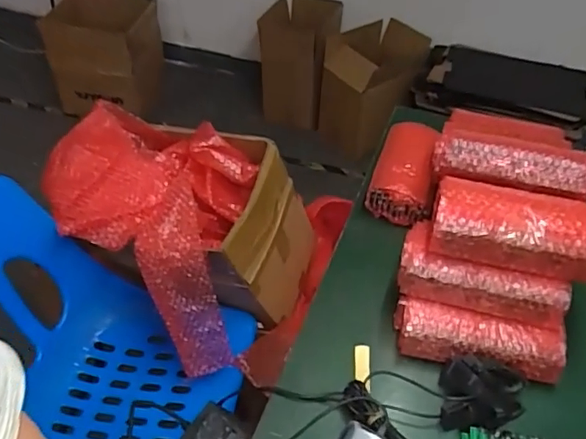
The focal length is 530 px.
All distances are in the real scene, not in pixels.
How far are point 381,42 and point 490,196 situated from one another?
1655mm

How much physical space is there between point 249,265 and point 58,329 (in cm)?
40.6

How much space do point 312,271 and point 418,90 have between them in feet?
3.737

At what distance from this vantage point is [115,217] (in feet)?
3.230

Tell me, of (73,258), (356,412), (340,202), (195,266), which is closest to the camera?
(356,412)

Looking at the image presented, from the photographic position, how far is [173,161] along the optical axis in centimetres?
107.3

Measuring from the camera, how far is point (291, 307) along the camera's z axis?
1189 millimetres

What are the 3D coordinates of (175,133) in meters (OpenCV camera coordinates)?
(-0.242, -0.177, 1.112)

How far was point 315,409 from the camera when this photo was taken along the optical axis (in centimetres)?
65.5

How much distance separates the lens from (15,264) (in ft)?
3.117

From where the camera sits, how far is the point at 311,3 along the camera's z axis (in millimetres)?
2581

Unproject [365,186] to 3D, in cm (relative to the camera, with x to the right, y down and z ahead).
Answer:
(12.9, -5.9, 94.1)

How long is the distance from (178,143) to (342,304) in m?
0.512

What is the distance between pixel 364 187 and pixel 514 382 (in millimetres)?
411

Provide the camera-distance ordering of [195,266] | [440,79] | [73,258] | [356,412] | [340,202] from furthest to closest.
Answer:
[440,79] > [340,202] > [73,258] > [195,266] > [356,412]

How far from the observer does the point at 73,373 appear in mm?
1042

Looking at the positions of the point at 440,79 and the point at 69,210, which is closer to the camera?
the point at 69,210

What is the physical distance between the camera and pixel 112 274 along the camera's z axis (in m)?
1.100

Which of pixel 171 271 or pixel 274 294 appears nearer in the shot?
pixel 171 271

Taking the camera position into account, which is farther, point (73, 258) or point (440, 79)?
point (440, 79)

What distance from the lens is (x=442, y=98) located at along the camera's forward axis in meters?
2.027

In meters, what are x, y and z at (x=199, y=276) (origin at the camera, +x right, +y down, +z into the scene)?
(-0.159, 0.097, 0.919)

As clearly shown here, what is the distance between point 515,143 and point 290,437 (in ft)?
1.664
